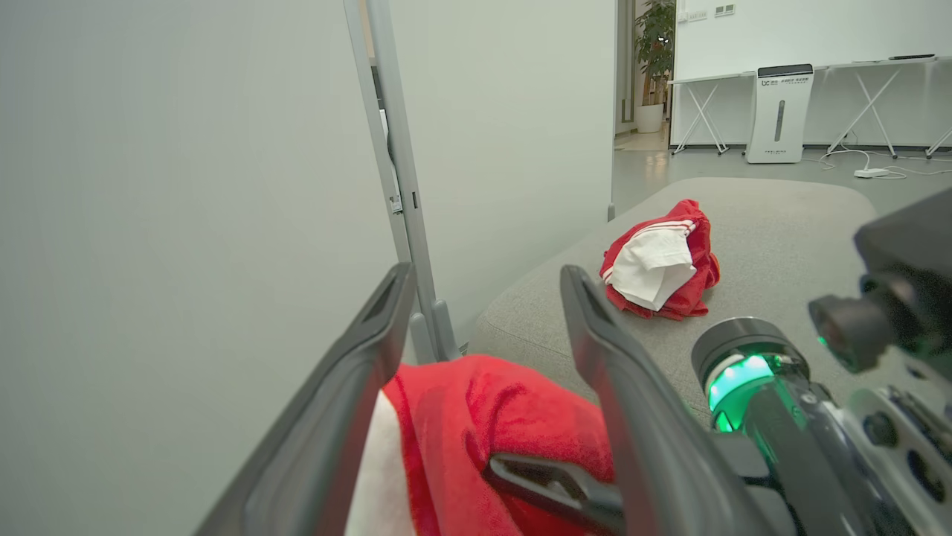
With x growing to the right, is centre_x minus the potted plant's x greater than zero?
=> No
A puck slides from the potted plant horizontally toward the left border of the image. Will it go over the image's central vertical line?
=> Yes
